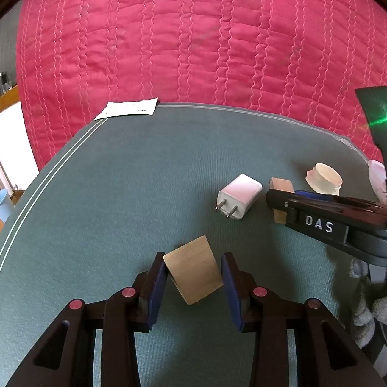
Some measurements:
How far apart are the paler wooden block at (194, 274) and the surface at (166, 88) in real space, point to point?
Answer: About 47.7cm.
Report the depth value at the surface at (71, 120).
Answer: About 47.4cm.
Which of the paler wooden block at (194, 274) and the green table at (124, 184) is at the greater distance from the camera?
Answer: The green table.
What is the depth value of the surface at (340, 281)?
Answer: About 12.0cm.
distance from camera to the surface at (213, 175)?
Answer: About 22.4cm.
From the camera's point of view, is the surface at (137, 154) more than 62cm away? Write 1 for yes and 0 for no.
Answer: 0
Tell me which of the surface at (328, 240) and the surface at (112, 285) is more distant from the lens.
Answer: The surface at (112, 285).
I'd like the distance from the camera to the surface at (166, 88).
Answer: About 43.7cm.
